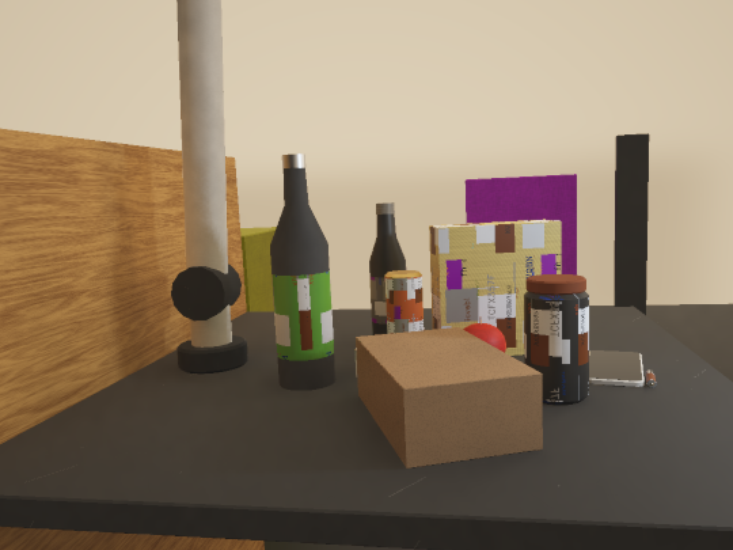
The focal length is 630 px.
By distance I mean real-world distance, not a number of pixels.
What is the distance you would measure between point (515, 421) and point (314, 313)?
311mm

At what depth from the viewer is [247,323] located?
1260mm

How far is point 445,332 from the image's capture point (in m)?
0.77

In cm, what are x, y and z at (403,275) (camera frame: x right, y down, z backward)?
(5.2, 0.0, -87.6)

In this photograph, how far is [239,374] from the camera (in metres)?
0.90

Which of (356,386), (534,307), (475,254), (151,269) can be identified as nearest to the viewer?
(534,307)

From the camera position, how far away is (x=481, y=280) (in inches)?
35.73

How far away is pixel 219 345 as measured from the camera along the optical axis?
0.93 m

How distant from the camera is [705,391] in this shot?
0.73 meters

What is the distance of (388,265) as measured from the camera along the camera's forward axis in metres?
0.99

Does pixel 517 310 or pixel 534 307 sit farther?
pixel 517 310

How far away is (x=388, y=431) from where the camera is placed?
62.5 cm

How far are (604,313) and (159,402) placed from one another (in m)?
0.83

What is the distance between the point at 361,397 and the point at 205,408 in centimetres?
19.0

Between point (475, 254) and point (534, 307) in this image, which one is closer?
point (534, 307)

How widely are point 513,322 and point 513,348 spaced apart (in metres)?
0.04

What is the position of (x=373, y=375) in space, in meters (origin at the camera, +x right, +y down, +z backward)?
(0.008, 0.109, -0.677)
